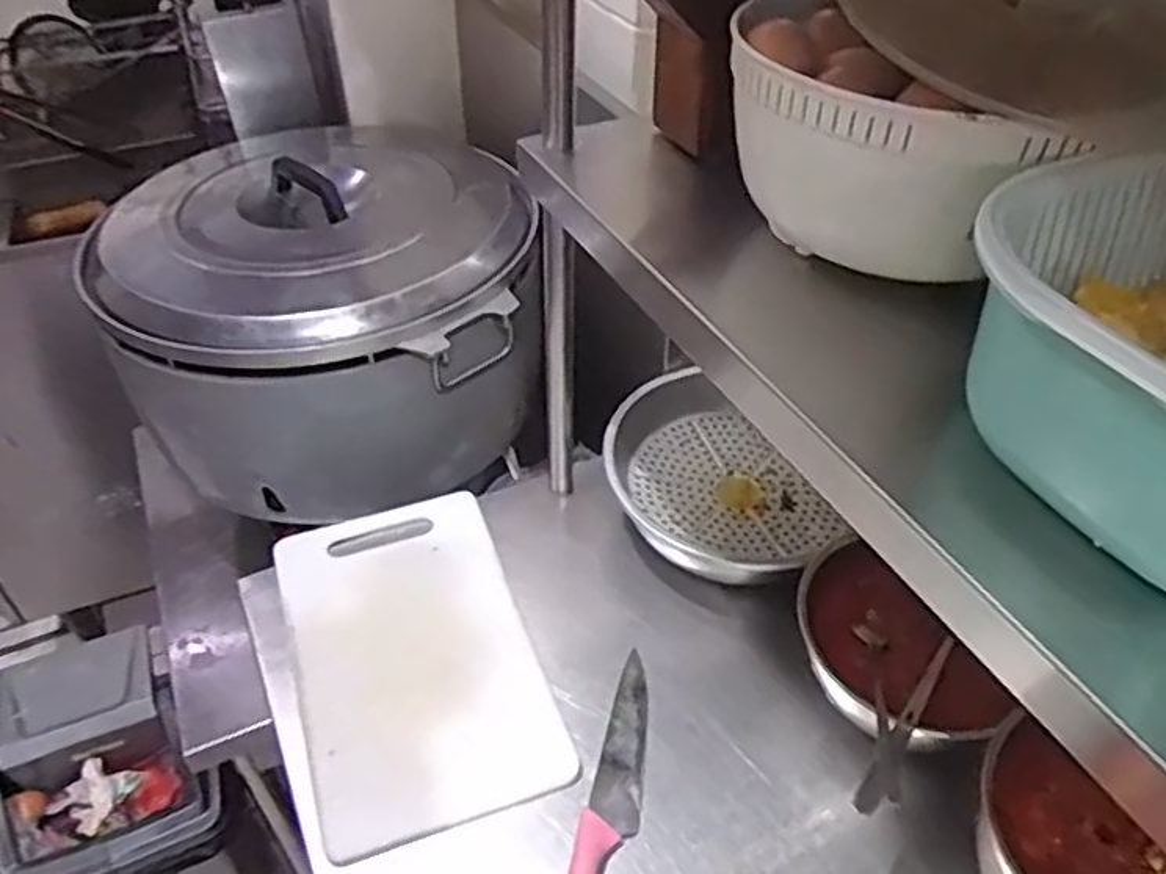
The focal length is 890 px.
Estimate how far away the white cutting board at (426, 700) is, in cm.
77.1
